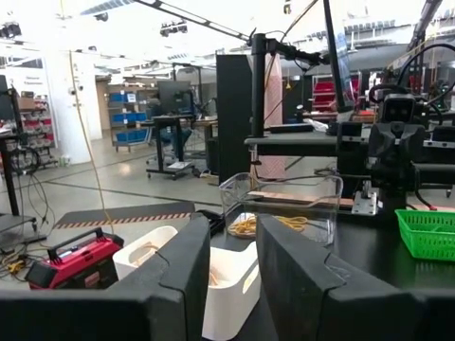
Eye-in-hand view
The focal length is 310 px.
Input: The white basket at pixel (233,296): still ahead of the fingertips after they advance 100 mm in the direction they face? Yes or no?
Output: Yes
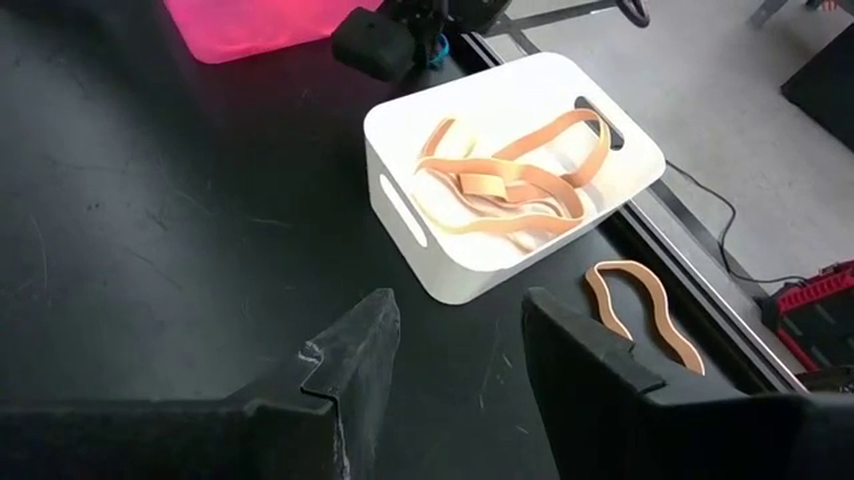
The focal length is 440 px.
Input: The pink basket at pixel (232,28): still ahead of the fingertips after they advance 800 mm in the direction they face? Yes or no?
Output: No
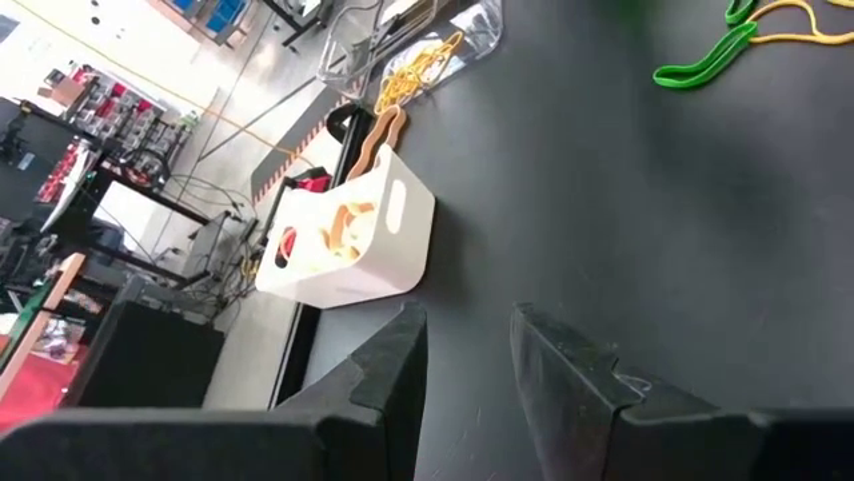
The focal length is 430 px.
Input: The white basket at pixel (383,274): still ahead of the fingertips after they advance 500 mm in the direction they face? Yes or no?
Output: No
